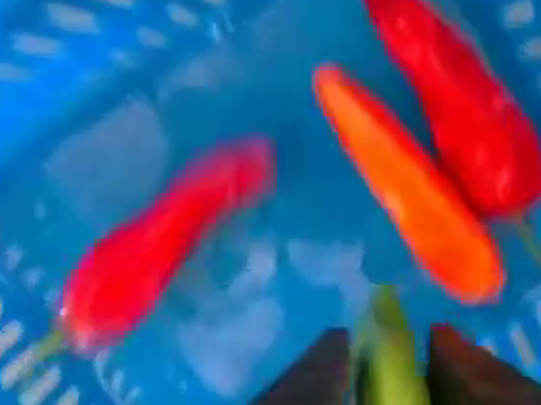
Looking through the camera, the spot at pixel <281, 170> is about 0.132 metres away.
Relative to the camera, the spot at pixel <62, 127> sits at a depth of 0.138 metres.
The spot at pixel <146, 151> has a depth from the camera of 0.138 metres.
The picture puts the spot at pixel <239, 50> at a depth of 0.127 metres.
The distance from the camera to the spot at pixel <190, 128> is 0.134 metres.
